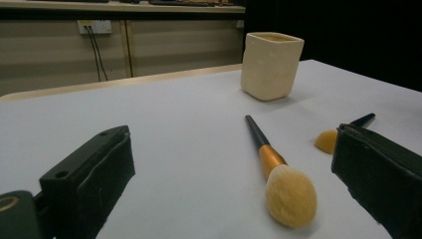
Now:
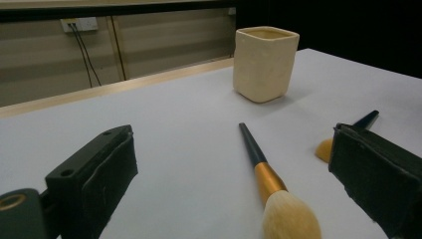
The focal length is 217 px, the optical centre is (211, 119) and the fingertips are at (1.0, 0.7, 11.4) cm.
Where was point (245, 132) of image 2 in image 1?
[251, 123]
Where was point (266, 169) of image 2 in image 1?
[269, 150]
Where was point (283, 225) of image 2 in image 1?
[283, 187]
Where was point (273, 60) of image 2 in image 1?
[279, 61]
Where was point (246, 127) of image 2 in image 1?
[252, 119]
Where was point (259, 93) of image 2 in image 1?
[264, 91]
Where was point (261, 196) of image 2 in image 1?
[264, 173]
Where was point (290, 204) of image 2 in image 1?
[290, 172]
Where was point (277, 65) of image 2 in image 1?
[282, 66]
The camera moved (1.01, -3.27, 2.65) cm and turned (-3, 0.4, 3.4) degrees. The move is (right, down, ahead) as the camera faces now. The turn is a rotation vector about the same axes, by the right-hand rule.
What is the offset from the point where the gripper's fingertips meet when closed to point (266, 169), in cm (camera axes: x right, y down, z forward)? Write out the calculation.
In image 1: (269, 150)
Lens distortion: small
With the camera's turn undone = (269, 150) rotated by (3, -0.4, -3.4) degrees = (268, 135)
Parallax in y = 135 - 169 = -34 px
Pixels from centre = 135 - 119 = 16 px
Depth = (focal length * move down - pixels from centre * move ahead) / parallax = (217 * (-3.27) - 16 * 2.65) / (-34) = (-709.59 - 42.4) / (-34) = -751.99 / (-34) = 22.1 cm
Right of the camera = (x - centre x) * depth / focal length = (266 - 211) * 22.1 / 217 = 5.6 cm
Down from the camera = (y - centre y) * depth / focal length = (169 - 119) * 22.1 / 217 = 5.1 cm
From the fingertips = (right, down, depth) - fingertips = (5.6, 5.1, 22.1) - (1.0, 0.7, 11.4) = (4.6, 4.4, 10.7) cm
Is that point where the fingertips would close? no
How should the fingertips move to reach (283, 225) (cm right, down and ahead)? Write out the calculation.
In image 1: (283, 187)
Lens distortion: small
With the camera's turn undone = (283, 187) rotated by (3, -0.4, -3.4) degrees = (284, 170)
Parallax in y = 170 - 225 = -55 px
Pixels from centre = 170 - 119 = 51 px
Depth = (focal length * move down - pixels from centre * move ahead) / parallax = (217 * (-3.27) - 51 * 2.65) / (-55) = (-709.59 - 135.15) / (-55) = -844.74 / (-55) = 15.4 cm
Right of the camera = (x - centre x) * depth / focal length = (283 - 211) * 15.4 / 217 = 5.1 cm
Down from the camera = (y - centre y) * depth / focal length = (225 - 119) * 15.4 / 217 = 7.5 cm
From the fingertips = (right, down, depth) - fingertips = (5.1, 7.5, 15.4) - (1.0, 0.7, 11.4) = (4.1, 6.8, 4.0) cm
Is that point where the fingertips would close? no
